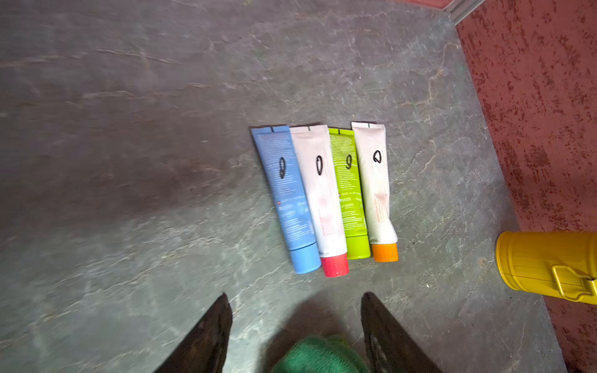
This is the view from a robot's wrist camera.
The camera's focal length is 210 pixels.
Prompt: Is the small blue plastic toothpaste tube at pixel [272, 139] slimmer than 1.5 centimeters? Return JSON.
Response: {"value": false}

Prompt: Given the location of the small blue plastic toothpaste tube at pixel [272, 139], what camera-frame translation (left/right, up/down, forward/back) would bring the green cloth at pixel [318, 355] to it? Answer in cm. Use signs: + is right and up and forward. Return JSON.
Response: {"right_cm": -4.6, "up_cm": 18.8, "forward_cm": 4.8}

